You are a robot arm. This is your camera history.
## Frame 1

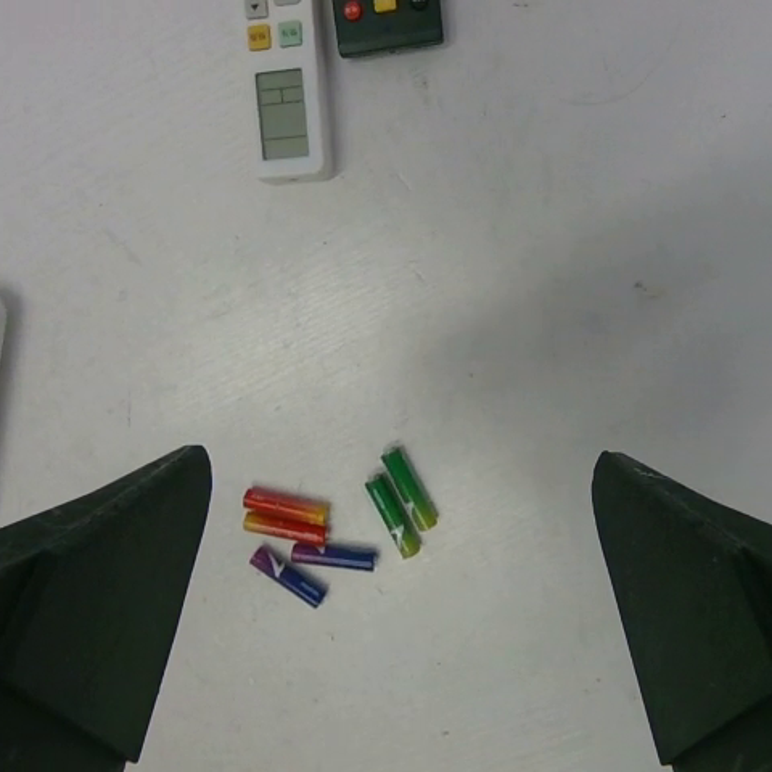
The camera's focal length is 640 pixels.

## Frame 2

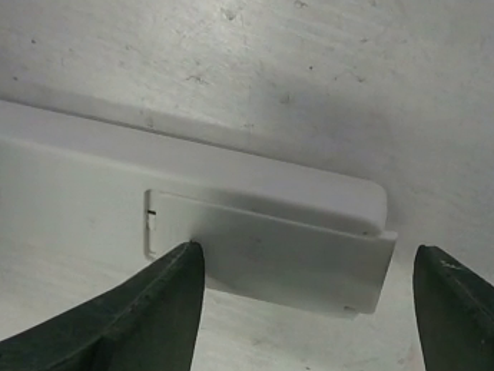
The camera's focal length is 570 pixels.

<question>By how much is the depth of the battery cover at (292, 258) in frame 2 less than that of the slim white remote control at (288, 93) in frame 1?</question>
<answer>13.1 cm</answer>
